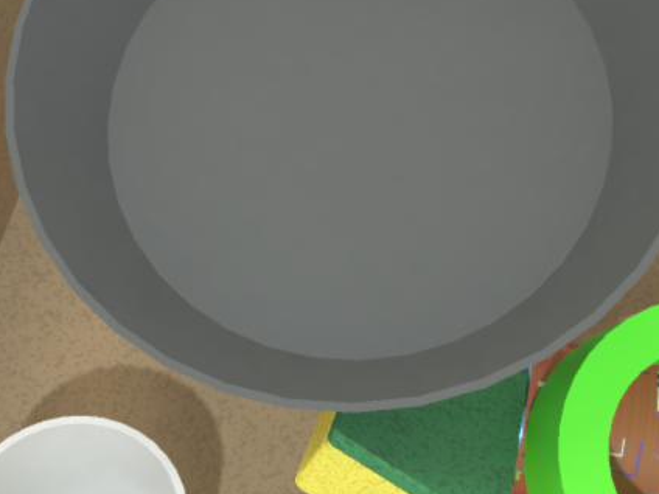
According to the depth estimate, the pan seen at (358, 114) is 48.9 centimeters from the camera.
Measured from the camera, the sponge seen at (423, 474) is 43.5 centimeters away.
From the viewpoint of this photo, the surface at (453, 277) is 46.6 centimeters away.
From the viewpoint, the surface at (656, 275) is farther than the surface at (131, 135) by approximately 14.6 centimeters.
